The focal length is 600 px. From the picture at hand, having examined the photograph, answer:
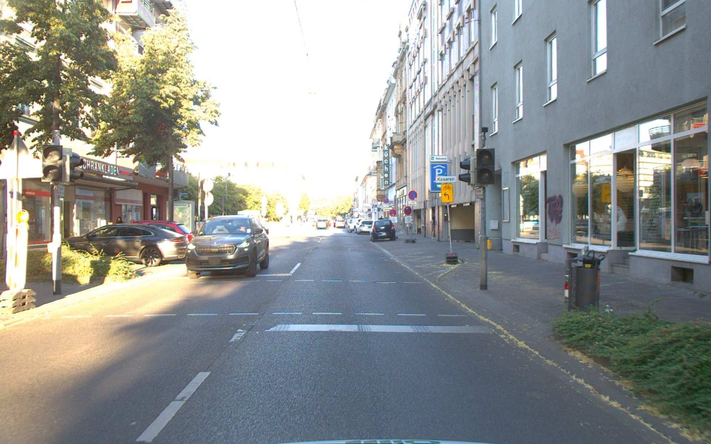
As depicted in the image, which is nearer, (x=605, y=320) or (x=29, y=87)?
(x=605, y=320)

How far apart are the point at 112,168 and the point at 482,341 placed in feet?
83.9

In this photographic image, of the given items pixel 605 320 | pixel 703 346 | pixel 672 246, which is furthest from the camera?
pixel 672 246

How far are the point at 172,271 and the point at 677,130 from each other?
14.5 meters

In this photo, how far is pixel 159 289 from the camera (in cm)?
1368

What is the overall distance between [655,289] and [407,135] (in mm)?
45111

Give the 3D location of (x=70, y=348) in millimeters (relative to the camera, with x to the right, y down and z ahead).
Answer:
(-3540, 1509, 7284)

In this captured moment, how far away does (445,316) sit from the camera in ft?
31.9

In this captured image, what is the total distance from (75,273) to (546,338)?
1222 cm

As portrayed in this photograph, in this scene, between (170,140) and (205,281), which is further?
(170,140)

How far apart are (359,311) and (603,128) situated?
27.2 ft

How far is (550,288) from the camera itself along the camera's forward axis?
1230cm

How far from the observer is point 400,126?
206ft

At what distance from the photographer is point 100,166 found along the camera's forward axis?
27.7 metres

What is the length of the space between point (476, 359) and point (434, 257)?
56.2ft

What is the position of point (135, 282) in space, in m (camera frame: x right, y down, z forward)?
(-5.80, 1.57, 15.37)

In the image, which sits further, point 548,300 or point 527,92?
point 527,92

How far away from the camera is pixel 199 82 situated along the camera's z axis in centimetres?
2659

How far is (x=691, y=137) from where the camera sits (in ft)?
43.3

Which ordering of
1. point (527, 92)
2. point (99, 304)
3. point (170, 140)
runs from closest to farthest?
point (99, 304)
point (527, 92)
point (170, 140)

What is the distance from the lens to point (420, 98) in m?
48.4

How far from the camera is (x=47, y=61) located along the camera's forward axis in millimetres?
15111

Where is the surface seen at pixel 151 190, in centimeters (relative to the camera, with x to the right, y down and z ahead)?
(-1384, -173, 3944)
